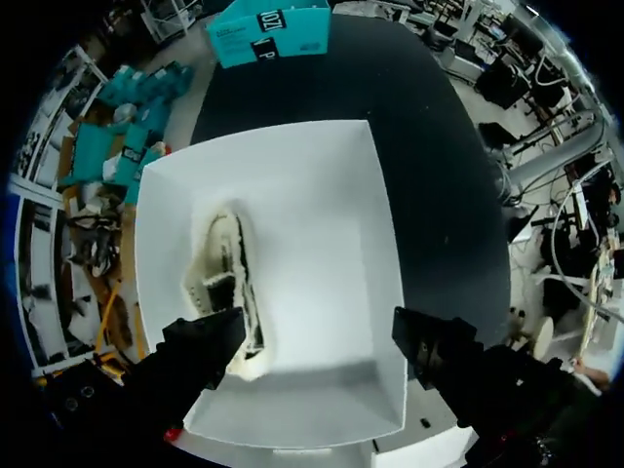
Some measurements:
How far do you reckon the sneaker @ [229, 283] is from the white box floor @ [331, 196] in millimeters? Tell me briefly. That's roughly 202 mm.
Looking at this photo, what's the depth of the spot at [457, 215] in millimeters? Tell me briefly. I'd estimate 344 mm.
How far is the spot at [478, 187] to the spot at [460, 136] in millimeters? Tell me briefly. Approximately 136 mm.
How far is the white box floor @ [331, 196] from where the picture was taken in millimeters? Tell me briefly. 327 mm, roughly.
